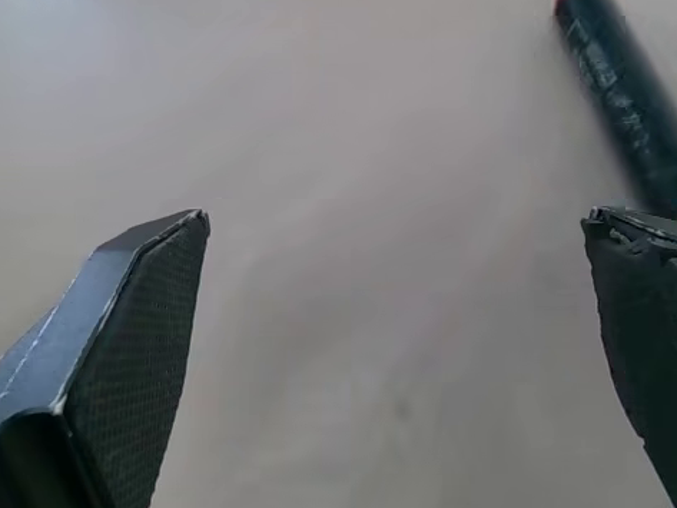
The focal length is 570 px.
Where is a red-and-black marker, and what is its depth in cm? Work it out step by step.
Pixel: (676, 183)
Edge pixels: (617, 148), (676, 112)
Apparent size = √((676 − 617)² + (148 − 112)²) = 69 px
Real size ≈ 1.9 cm
Distance from the camera = focal length × real size / apparent size = 570 × 1.9 / 69 = 15.7 cm
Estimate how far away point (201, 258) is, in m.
0.100
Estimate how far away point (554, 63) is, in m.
0.189
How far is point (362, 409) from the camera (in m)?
0.120
